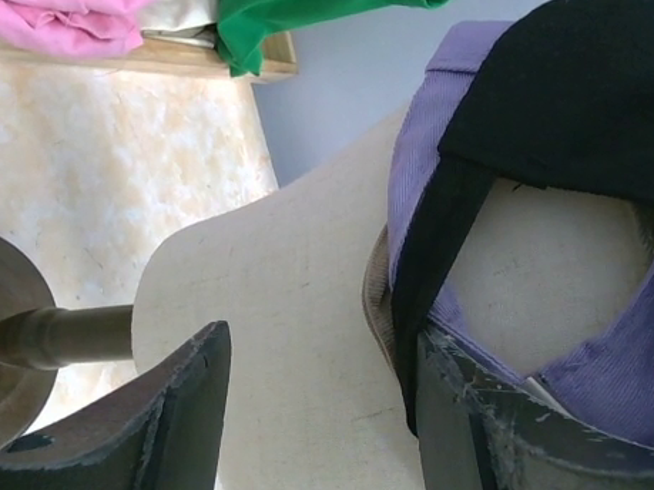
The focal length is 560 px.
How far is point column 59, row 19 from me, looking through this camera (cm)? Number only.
40.1
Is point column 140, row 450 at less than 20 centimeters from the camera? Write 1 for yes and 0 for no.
1
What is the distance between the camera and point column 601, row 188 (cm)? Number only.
11.4
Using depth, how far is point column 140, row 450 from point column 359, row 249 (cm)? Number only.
9.6
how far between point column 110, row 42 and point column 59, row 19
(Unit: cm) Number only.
4.6
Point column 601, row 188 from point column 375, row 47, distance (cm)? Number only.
71.8
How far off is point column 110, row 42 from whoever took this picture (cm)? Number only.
44.2
